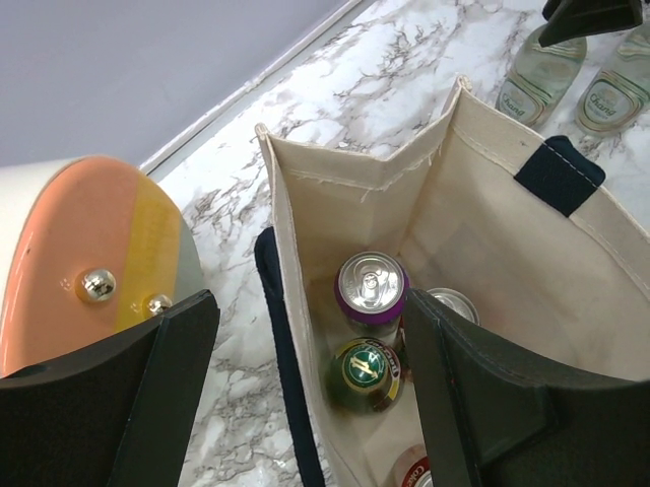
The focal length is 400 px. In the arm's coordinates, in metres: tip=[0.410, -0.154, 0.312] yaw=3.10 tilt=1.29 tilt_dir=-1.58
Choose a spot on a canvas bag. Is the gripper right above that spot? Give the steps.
Canvas bag: pixel (549, 259)
Where the gripper would land: (350, 379)
Error right in the image: about 0.139 m
Error up in the image: about 0.052 m
Image right, in the arm's axes = (cos(yaw), sin(yaw)) = (cos(3.10), sin(3.10)) = (-0.999, 0.042)
Image up, in the arm's axes = (-sin(yaw), cos(yaw)) = (-0.042, -0.999)
Move = error right * image right + error up * image up = 0.139 * (-0.999, 0.042) + 0.052 * (-0.042, -0.999) = (-0.141, -0.046) m
New position = tip + move = (0.410, -0.154) + (-0.141, -0.046) = (0.269, -0.200) m
Distance to move = sqrt((-0.141)^2 + (-0.046)^2) = 0.148 m
Lined up (within 0.02 m)? 0.148 >= 0.02, so no
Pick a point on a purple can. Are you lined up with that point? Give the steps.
Purple can: pixel (371, 284)
Where the gripper would land: (350, 379)
Error right in the image: about 0.025 m
Error up in the image: about 0.063 m
Image right, in the arm's axes = (cos(yaw), sin(yaw)) = (cos(3.10), sin(3.10)) = (-0.999, 0.042)
Image up, in the arm's axes = (-sin(yaw), cos(yaw)) = (-0.042, -0.999)
Move = error right * image right + error up * image up = 0.025 * (-0.999, 0.042) + 0.063 * (-0.042, -0.999) = (-0.028, -0.062) m
New position = tip + move = (0.410, -0.154) + (-0.028, -0.062) = (0.382, -0.216) m
Distance to move = sqrt((-0.028)^2 + (-0.062)^2) = 0.068 m
Lined up (within 0.02 m)? 0.068 >= 0.02, so no
